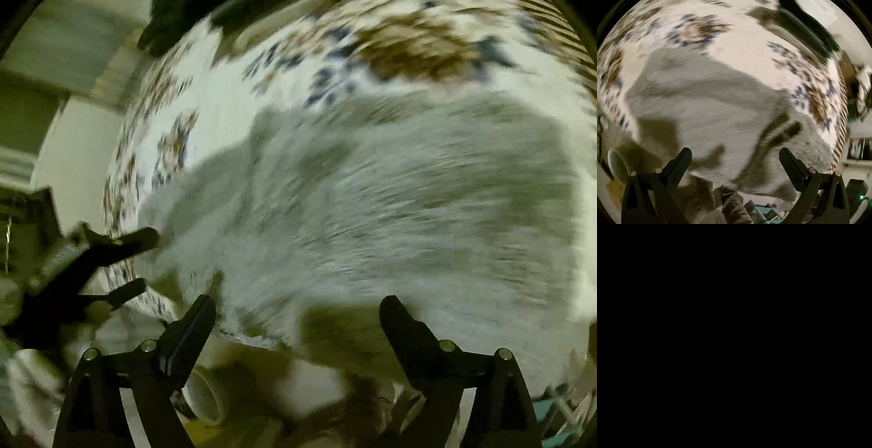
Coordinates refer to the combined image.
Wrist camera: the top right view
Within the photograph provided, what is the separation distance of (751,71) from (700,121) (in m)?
0.174

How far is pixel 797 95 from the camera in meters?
0.285

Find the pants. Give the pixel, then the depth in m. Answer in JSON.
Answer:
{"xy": [700, 107], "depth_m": 0.192}

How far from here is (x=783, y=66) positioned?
280 millimetres

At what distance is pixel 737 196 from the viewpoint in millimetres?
603

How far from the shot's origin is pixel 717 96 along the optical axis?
0.658ft

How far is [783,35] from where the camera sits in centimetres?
28.3

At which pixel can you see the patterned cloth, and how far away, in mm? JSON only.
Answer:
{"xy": [748, 48], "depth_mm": 255}

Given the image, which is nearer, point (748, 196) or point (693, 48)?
point (693, 48)

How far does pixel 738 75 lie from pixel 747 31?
0.674 ft

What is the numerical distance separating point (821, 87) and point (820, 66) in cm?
14.6

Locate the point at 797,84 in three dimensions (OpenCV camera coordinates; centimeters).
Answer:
(19.9, -10.7, 28.9)

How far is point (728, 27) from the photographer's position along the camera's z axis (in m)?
0.245

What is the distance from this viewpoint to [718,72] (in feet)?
0.656

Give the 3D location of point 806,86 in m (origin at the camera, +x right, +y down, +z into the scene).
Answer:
(0.250, -0.110, 0.301)

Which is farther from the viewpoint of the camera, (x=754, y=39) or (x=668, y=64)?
(x=754, y=39)

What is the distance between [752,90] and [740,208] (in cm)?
66.7

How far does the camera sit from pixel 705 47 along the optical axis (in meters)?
0.222

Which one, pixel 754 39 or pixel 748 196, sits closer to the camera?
pixel 754 39
